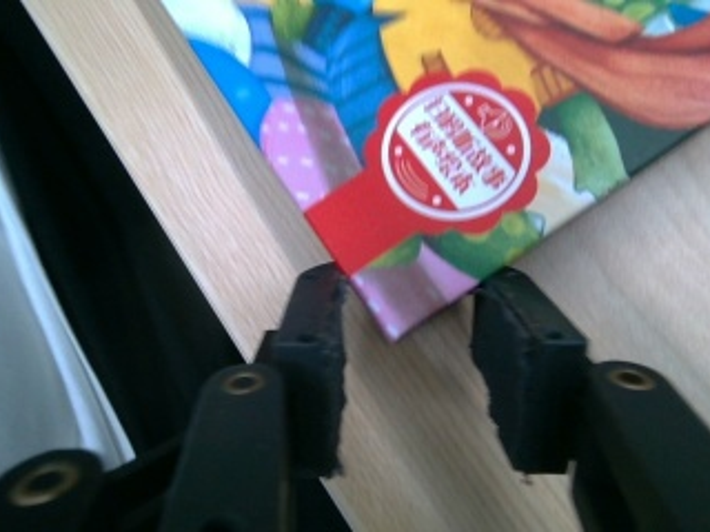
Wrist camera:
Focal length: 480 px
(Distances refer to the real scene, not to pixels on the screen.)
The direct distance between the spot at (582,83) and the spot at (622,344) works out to 6 centimeters.
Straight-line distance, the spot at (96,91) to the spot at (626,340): 15 centimeters.
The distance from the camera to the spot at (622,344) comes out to 11 centimeters.
